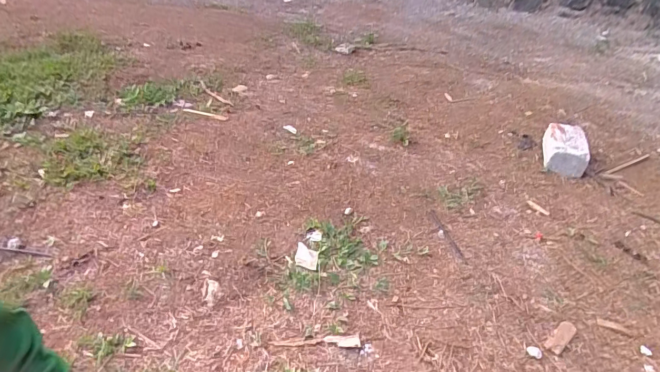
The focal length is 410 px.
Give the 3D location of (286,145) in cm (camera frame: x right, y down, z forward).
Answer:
(-12.7, -11.9, 120.2)

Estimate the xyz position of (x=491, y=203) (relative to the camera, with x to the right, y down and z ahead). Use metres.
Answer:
(0.402, 0.044, 1.025)

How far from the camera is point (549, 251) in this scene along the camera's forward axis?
883 mm

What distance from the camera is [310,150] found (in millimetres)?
1184

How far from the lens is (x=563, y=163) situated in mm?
1136

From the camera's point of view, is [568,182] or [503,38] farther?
[503,38]

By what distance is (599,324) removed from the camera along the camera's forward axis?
28.39 inches

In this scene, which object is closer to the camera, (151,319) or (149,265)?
(151,319)

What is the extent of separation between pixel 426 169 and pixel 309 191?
345mm

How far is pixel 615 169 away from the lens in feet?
3.893

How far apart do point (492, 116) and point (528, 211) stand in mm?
523

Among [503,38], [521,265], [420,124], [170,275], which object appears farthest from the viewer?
[503,38]

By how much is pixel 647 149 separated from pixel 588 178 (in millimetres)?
293

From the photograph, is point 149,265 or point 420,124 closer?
point 149,265

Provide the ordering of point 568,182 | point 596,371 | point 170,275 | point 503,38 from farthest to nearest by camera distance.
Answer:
1. point 503,38
2. point 568,182
3. point 170,275
4. point 596,371

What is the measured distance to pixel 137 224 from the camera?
861mm

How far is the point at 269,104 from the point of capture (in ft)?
4.830

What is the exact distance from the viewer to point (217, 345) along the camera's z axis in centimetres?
65.1

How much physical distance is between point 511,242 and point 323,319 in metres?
0.465

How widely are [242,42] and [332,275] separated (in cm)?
161.3

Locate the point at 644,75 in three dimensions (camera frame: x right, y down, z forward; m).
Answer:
(1.453, -0.512, 1.901)

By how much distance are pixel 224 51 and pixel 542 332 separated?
5.814 feet

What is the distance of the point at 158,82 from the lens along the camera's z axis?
1539 millimetres
